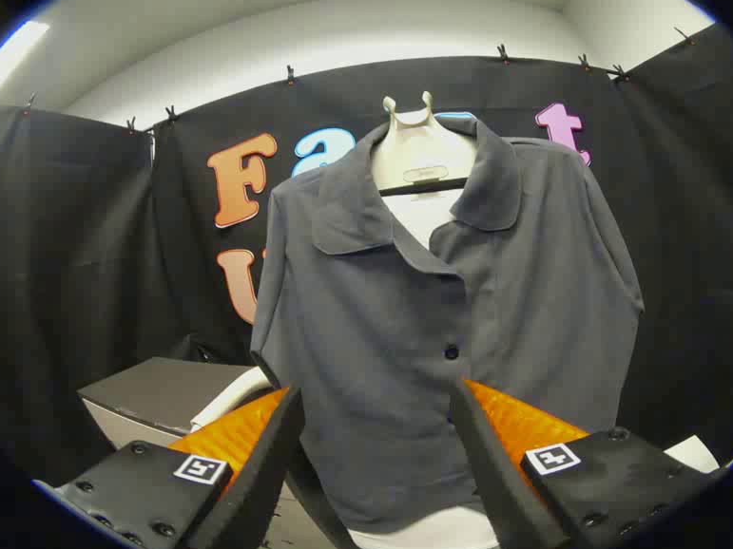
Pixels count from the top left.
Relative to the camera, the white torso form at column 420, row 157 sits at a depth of 34.4 centimetres.
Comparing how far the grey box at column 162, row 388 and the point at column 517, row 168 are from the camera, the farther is the grey box at column 162, row 388.
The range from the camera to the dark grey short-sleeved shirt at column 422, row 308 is 32.8 centimetres.
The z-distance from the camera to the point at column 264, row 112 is 97.6 centimetres.
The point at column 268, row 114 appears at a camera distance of 97.6 centimetres.
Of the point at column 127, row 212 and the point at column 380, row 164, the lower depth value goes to the point at column 380, row 164.
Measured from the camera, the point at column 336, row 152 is 96.9 centimetres away.
